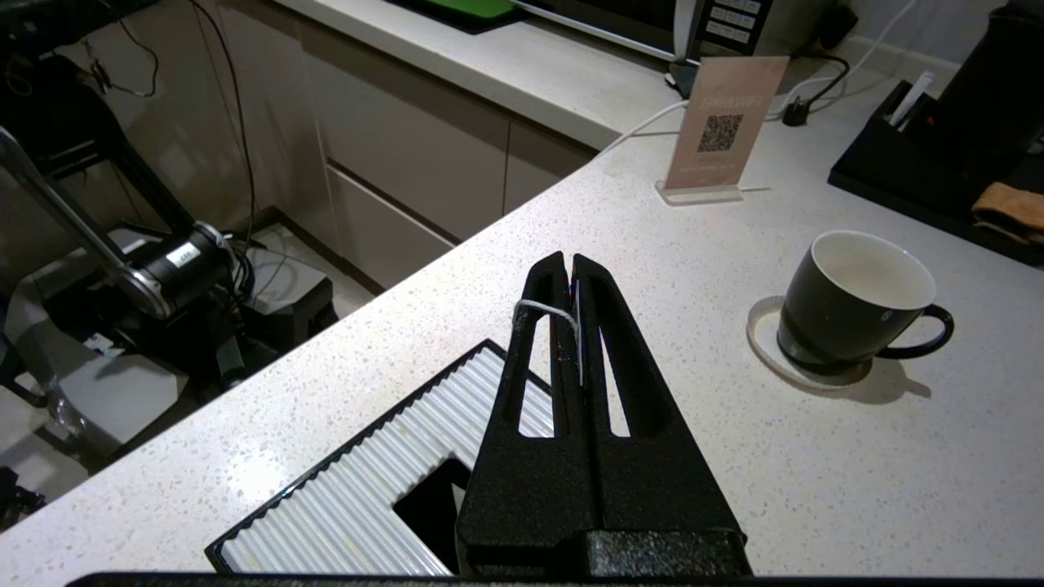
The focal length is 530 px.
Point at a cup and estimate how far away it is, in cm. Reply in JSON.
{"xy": [852, 302], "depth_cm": 37.9}
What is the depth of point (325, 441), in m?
0.36
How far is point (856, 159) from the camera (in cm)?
63.8
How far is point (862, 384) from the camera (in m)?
0.45
